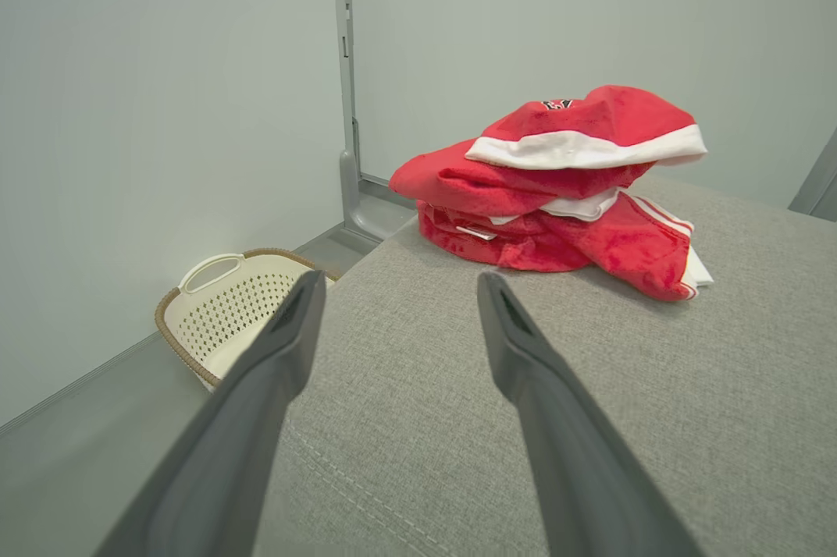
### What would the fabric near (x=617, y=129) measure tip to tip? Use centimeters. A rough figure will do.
15 centimetres

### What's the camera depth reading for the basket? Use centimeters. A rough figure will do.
67 centimetres

